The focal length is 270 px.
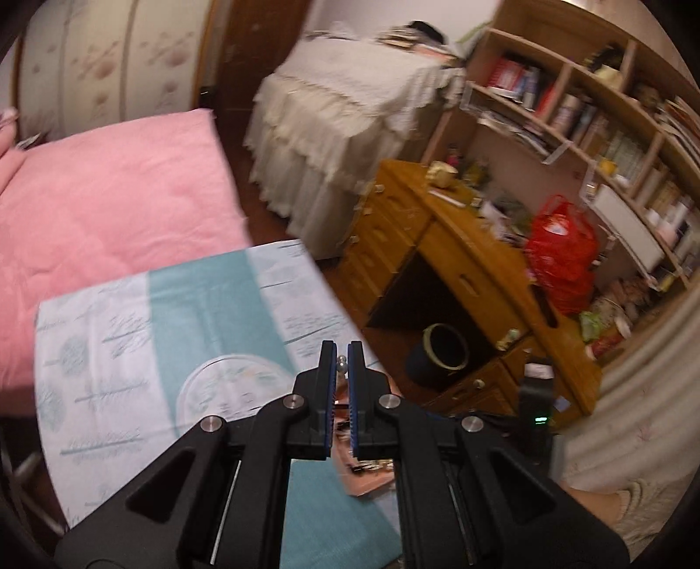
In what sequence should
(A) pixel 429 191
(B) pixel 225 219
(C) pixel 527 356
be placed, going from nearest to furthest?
(C) pixel 527 356, (B) pixel 225 219, (A) pixel 429 191

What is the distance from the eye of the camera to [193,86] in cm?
178.4

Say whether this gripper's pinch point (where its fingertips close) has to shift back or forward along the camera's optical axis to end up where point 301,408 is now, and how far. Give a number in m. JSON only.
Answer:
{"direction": "back", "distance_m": 0.054}

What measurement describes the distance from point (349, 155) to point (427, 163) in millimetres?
374

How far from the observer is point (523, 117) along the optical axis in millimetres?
763

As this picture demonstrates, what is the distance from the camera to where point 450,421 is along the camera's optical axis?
72 mm

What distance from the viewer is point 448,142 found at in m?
1.100

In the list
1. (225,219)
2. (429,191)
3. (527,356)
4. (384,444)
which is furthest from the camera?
(429,191)

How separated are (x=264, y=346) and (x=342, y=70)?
1530 millimetres

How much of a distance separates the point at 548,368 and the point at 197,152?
1.402m

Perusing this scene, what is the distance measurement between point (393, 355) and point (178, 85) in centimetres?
282.7

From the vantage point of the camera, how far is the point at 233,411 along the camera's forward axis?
34.8cm

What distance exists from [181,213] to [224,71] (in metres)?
2.735

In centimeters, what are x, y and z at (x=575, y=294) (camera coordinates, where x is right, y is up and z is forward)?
(78.2, -6.5, 65.7)

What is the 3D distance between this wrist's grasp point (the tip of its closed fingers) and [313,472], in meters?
0.322

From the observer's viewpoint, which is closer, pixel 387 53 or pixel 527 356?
pixel 527 356

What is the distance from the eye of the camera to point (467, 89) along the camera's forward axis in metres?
0.849

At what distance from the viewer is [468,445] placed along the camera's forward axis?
58 millimetres

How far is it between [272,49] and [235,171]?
74.58 inches

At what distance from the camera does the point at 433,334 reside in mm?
1191

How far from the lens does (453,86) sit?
87.0 centimetres

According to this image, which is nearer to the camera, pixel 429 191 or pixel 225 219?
pixel 225 219

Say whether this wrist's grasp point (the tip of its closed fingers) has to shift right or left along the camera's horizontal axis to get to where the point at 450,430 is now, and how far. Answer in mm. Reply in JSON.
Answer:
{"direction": "right", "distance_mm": 34}

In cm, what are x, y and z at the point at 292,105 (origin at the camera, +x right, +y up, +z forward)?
(-32.0, 105.9, 141.5)

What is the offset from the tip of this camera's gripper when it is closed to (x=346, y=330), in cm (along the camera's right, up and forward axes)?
(0.6, -7.2, 38.7)

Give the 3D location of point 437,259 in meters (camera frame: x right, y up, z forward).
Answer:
(0.332, 0.056, 0.908)

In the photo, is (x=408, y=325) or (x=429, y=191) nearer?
(x=429, y=191)
